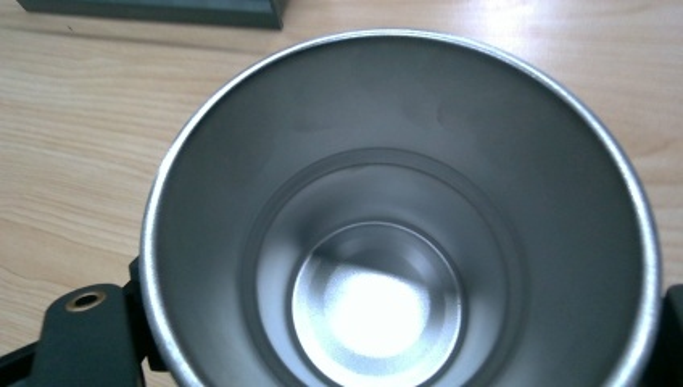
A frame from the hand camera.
The range from the camera to the surface at (310, 36) is 8.9 inches.
The range from the camera to the surface at (21, 284) is 6.5 inches.
The range from the camera to the surface at (66, 118) is 8.6 inches.
The range from the camera to the surface at (674, 157) is 6.1 inches.
The range from the camera to the surface at (100, 54) is 9.7 inches.
The range from the camera to the surface at (137, 16) is 10.1 inches.
